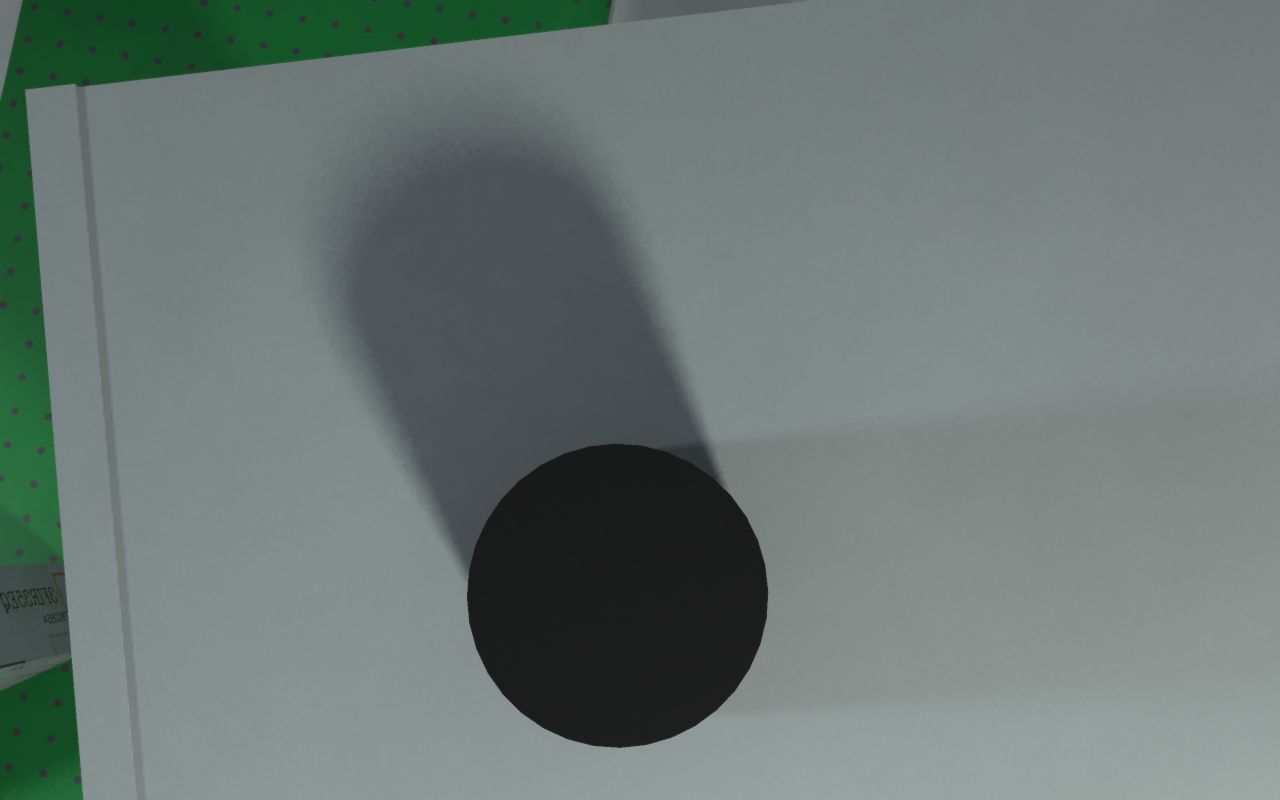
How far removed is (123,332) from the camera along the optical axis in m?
0.238

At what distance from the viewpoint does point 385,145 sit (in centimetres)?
24.1

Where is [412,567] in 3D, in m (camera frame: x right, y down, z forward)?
(-0.040, 0.029, 0.235)

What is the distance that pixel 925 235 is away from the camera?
0.240 m

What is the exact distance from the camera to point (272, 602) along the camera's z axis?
9.22 inches

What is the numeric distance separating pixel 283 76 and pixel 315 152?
15 mm

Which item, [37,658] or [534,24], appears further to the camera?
[534,24]

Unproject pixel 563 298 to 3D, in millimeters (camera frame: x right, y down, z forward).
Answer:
(-14, -18, 239)

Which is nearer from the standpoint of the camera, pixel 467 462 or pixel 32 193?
pixel 467 462

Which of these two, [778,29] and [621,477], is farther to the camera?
[778,29]

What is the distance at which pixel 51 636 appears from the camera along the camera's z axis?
1.673 feet

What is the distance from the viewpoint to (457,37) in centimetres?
57.3

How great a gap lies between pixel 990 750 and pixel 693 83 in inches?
5.09

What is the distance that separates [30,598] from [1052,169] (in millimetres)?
422

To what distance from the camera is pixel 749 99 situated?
242 mm

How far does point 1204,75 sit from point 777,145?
0.079m

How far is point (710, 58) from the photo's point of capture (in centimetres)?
24.3

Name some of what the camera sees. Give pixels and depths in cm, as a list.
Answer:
- cylinder [617,595]: 20.6 cm
